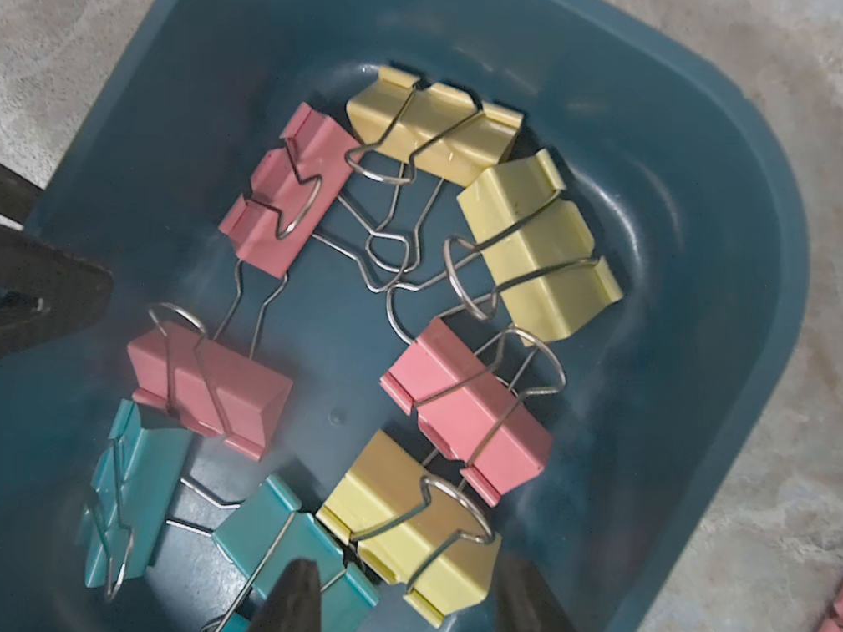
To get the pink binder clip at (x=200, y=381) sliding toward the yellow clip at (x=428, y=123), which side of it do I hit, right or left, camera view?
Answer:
left
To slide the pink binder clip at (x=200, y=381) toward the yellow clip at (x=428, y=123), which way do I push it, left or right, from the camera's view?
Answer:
right
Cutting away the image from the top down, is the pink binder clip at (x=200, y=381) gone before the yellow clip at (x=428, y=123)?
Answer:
no
